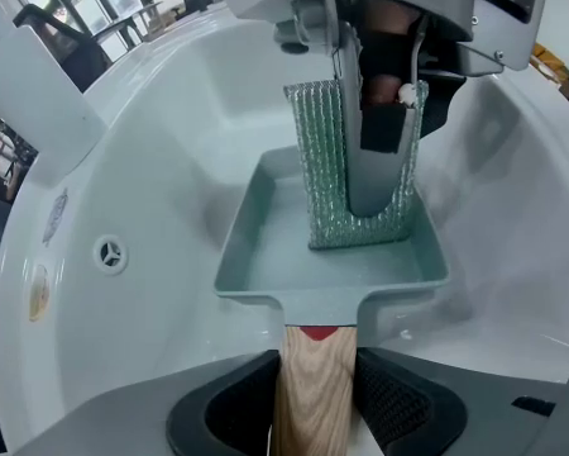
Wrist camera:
In camera coordinates, the pale teal square pan at pixel (x=333, y=267) has a depth of 6.0 inches.
Taking depth into account, the scrubber at pixel (x=326, y=169) and the pale teal square pan at pixel (x=333, y=267) are 3.1 inches apart.
The distance of pixel (x=319, y=275) from pixel (x=224, y=90) is about 11.5 inches.
Depth comparison of pixel (x=344, y=380) and the scrubber at pixel (x=326, y=169): the farther is the scrubber at pixel (x=326, y=169).
Measured from the camera, pixel (x=305, y=416) is 2.3 inches away.
Taking depth into account, pixel (x=344, y=380) and pixel (x=156, y=242) are 6.9 inches apart.
Pixel (x=387, y=134) sits 3.0 inches from the camera.
